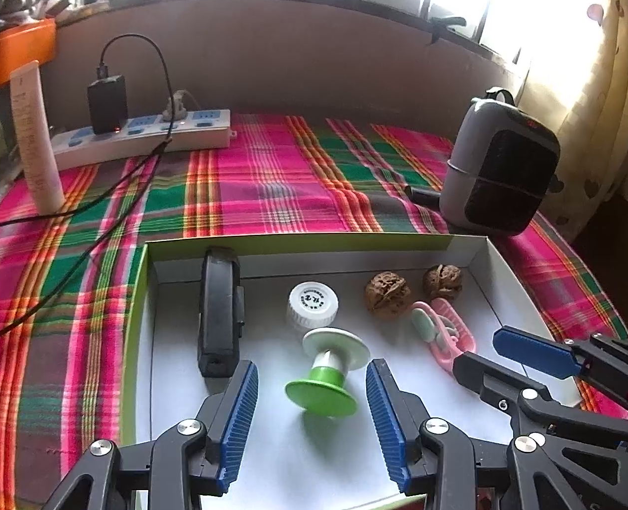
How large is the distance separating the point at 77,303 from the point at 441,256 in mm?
256

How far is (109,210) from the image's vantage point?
0.727 feet

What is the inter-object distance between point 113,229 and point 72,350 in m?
0.10

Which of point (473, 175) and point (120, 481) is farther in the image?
point (473, 175)

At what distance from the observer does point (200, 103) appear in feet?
1.44

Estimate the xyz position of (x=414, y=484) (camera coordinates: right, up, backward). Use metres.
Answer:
(0.025, -0.055, -0.056)

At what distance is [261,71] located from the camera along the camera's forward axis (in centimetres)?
43.3

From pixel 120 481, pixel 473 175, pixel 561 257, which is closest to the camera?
pixel 120 481

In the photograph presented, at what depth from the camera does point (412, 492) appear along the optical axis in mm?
57

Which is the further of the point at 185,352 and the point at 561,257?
the point at 561,257

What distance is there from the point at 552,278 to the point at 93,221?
449 mm

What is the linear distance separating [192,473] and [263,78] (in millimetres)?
521

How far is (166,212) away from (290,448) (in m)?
0.19

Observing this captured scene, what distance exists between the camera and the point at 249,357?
150 mm

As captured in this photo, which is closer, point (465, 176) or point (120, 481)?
point (120, 481)

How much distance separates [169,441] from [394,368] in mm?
128

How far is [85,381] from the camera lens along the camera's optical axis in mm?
120

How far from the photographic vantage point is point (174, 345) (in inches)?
5.75

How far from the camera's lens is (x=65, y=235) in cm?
19.2

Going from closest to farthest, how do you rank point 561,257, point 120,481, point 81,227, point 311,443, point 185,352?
point 120,481, point 311,443, point 185,352, point 81,227, point 561,257

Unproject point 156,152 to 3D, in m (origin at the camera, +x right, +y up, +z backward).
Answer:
(-0.158, 0.108, -0.270)

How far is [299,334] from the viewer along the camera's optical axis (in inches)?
6.50

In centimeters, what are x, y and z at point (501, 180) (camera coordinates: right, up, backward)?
(16.6, 7.1, -23.3)
